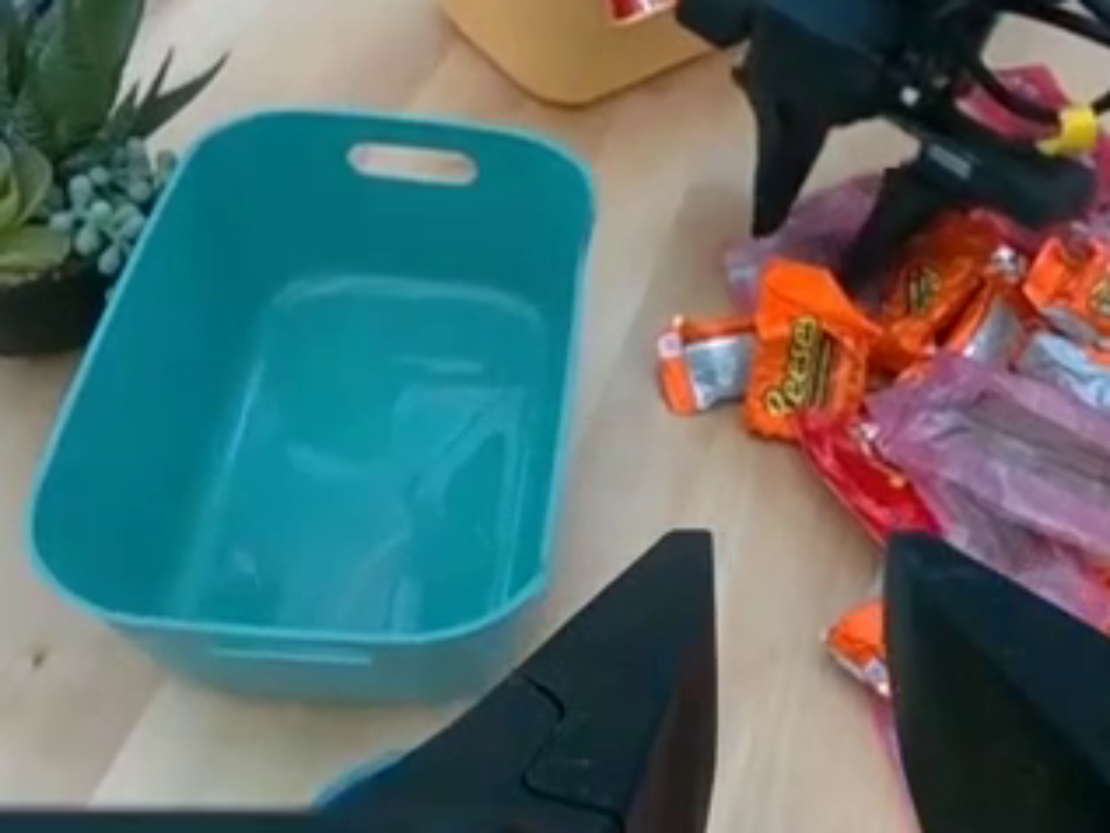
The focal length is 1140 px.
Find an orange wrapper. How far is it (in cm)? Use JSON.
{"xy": [817, 330], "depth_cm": 43.6}
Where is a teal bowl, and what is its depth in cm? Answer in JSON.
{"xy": [302, 463], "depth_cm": 41.2}
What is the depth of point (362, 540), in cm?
39.7
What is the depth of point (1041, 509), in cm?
41.1
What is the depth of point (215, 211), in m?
0.41
